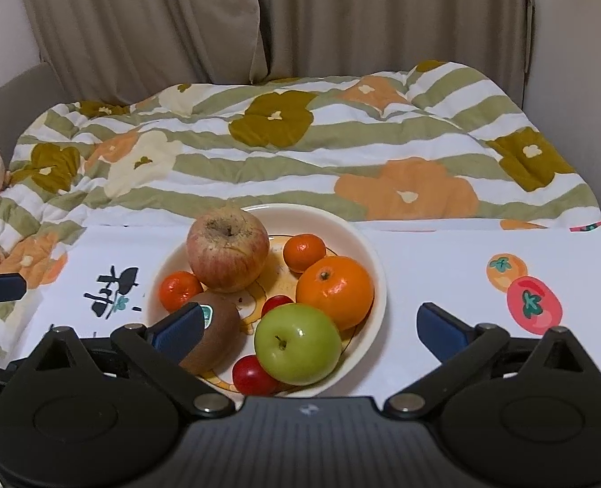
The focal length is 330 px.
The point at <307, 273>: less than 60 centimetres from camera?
yes

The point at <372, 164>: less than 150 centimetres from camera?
yes

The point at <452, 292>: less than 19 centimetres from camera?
no

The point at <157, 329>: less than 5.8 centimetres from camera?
no

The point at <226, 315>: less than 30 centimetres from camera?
yes

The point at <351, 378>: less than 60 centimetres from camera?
yes

